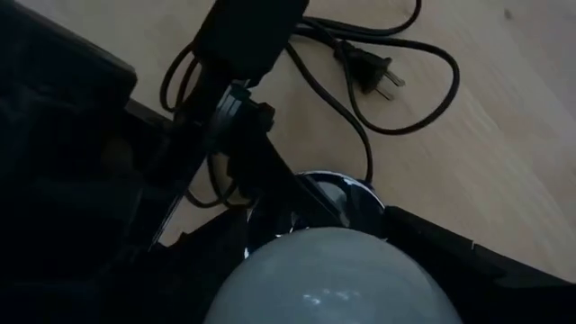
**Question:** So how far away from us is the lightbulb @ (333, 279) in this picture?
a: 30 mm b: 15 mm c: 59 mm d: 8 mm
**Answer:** c

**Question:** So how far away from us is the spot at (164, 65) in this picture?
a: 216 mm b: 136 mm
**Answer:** a

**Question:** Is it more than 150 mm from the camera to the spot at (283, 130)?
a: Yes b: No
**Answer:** a

